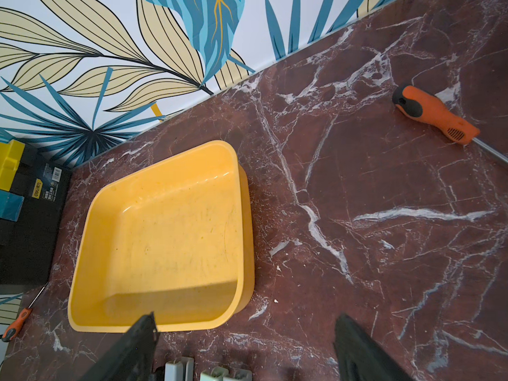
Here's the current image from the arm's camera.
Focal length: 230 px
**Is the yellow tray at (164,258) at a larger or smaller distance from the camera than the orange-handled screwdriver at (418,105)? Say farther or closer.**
farther

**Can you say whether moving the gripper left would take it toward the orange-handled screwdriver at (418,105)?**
no

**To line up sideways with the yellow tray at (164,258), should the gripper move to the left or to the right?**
left

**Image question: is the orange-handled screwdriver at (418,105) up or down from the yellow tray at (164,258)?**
up

